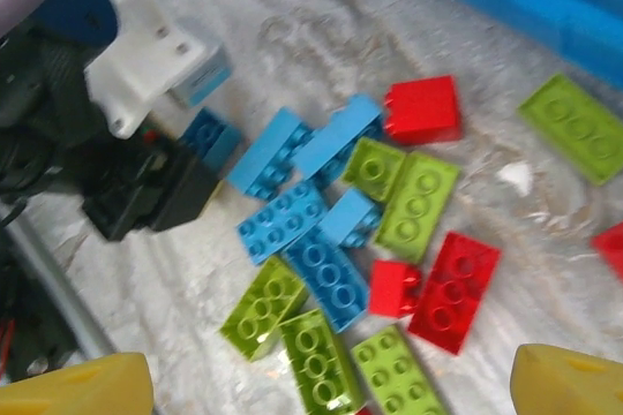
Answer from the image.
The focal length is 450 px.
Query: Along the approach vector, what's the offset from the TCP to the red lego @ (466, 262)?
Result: 5.7 in.
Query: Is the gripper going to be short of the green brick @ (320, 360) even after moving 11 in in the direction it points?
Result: No.
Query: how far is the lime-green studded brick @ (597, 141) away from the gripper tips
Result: 9.1 in.
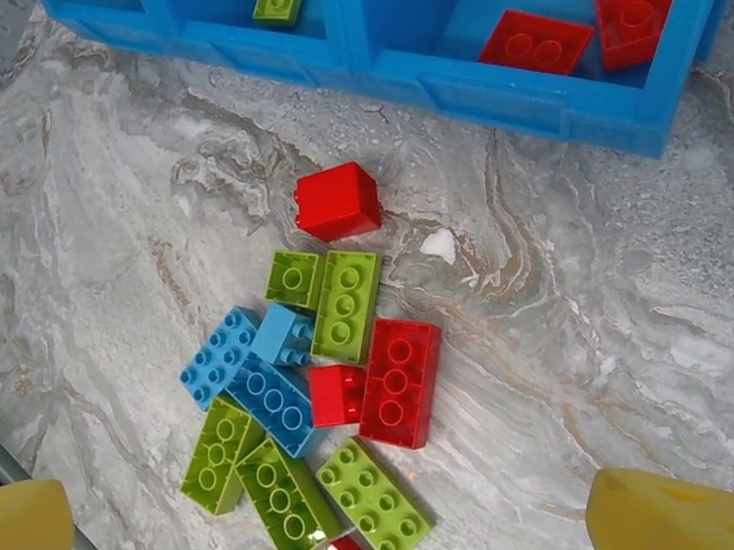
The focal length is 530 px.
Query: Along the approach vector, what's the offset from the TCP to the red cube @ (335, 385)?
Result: 6.4 in.
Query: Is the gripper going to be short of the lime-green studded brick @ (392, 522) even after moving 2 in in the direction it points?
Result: Yes.
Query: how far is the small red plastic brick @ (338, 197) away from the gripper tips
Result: 8.8 in.
